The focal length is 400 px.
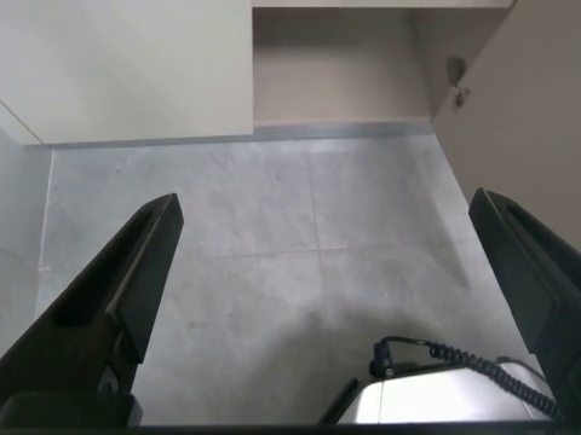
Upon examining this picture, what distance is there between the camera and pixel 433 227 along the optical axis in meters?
0.863

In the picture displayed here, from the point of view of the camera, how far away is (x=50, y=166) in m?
0.809

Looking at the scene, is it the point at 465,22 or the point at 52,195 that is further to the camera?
the point at 52,195

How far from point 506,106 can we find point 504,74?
50 mm

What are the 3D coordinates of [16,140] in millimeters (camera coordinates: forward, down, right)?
(702, -136, -485)

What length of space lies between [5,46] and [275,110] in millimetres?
426

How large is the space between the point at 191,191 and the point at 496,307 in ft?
2.255

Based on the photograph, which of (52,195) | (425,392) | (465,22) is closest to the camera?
(425,392)

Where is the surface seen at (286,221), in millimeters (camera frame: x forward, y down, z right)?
(841, 9, -10)

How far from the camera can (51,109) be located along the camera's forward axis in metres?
0.642

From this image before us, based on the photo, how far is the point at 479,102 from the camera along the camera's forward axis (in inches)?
26.22

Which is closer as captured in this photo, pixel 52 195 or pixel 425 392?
pixel 425 392

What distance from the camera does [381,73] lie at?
2.758 feet

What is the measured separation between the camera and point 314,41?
0.857 metres

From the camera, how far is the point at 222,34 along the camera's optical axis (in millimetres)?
548

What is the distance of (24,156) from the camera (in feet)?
2.371

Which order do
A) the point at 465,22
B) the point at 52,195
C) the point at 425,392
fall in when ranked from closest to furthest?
the point at 425,392
the point at 465,22
the point at 52,195

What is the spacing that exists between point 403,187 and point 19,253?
0.774 metres

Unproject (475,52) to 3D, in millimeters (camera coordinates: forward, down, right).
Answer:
(664, -281, 313)

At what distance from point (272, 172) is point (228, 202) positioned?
12.2cm

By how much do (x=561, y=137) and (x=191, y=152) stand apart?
0.686 m

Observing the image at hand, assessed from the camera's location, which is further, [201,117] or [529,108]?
[201,117]

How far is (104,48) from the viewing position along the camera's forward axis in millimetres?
546
